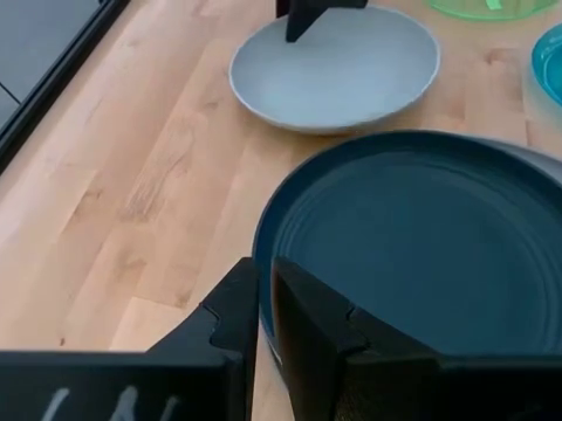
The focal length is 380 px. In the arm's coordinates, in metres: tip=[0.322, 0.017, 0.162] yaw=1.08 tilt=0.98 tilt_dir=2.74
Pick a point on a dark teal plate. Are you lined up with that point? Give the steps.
Dark teal plate: pixel (429, 222)
Where the gripper would land if it went straight down: (281, 393)
Error right in the image: about 0.110 m
Error up in the image: about 0.097 m
Image right, in the arm's axes = (cos(yaw), sin(yaw)) = (cos(1.08), sin(1.08)) = (0.471, 0.882)
Image up, in the arm's axes = (-sin(yaw), cos(yaw)) = (-0.882, 0.471)
Move = error right * image right + error up * image up = 0.110 * (0.471, 0.882) + 0.097 * (-0.882, 0.471) = (-0.034, 0.143) m
Target = tip + move = (0.322, 0.017) + (-0.034, 0.143) = (0.288, 0.160) m
Length of the move = sqrt((-0.034)^2 + 0.143^2) = 0.147 m
Lined up (within 0.02 m)? 0.147 >= 0.02, so no
